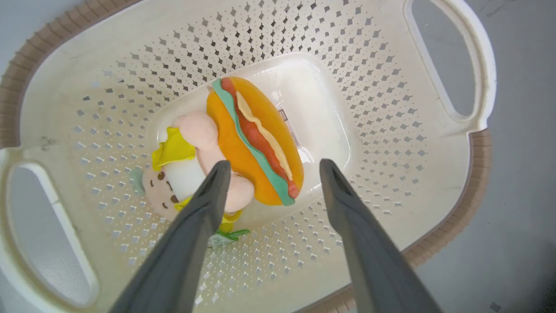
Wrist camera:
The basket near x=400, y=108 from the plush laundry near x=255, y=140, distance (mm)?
139 mm.
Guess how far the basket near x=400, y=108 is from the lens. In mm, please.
208 mm.
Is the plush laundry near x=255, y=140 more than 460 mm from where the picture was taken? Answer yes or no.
No.
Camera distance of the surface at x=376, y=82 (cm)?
22.2 cm.
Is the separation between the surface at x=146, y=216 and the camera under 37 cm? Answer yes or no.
Yes.
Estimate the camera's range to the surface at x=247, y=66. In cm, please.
26.7 cm.
